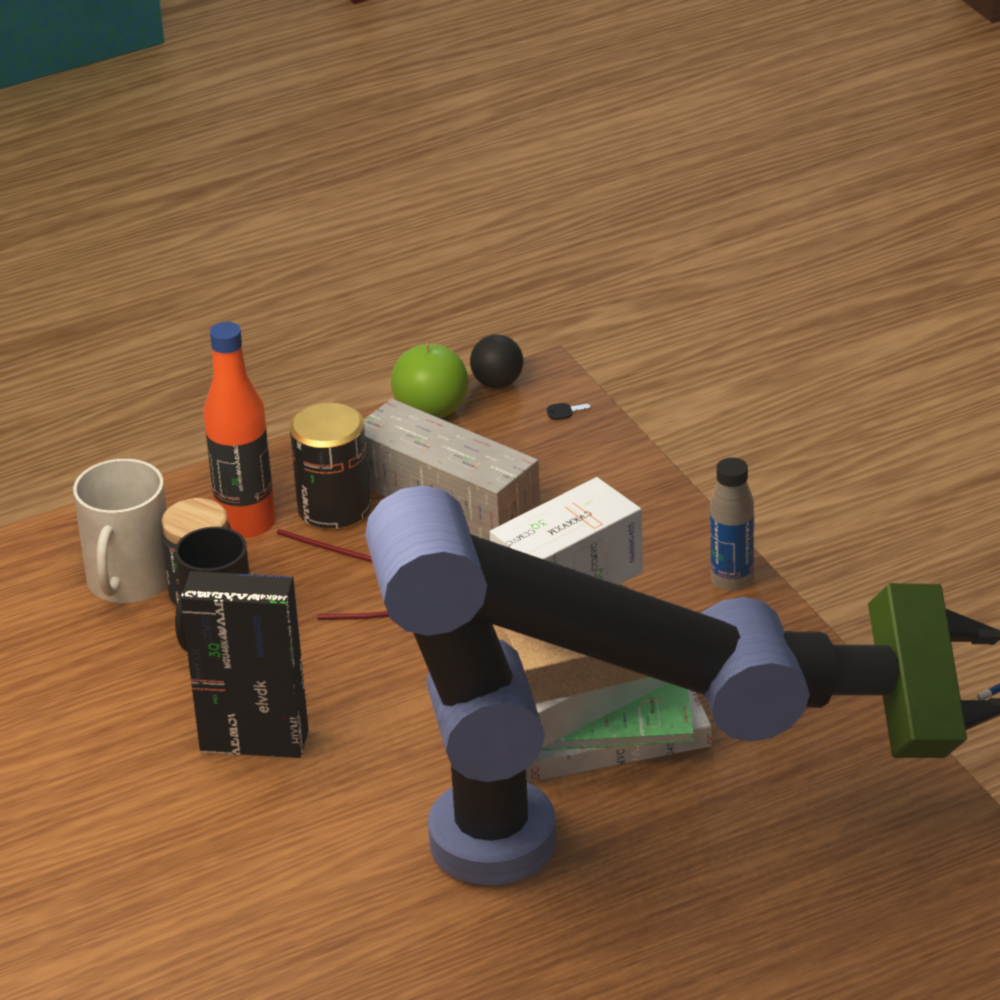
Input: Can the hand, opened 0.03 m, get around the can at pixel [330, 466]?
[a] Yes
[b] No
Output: b
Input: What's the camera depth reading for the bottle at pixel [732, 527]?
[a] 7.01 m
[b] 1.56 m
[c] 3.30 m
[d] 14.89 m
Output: c
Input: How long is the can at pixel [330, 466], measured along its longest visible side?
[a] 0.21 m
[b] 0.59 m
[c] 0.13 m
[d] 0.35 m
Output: c
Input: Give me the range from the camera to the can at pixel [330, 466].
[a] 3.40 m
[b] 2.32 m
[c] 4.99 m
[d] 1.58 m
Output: a
